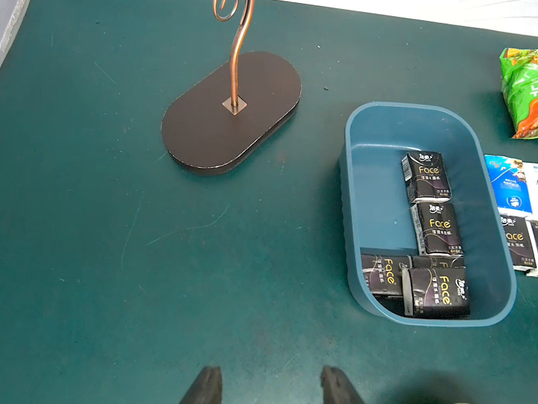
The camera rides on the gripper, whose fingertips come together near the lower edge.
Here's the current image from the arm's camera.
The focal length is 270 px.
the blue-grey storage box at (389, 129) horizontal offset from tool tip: Right: 153 mm.
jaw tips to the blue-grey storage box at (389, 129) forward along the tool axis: 314 mm.
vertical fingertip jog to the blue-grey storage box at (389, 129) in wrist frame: Up: 37 mm.
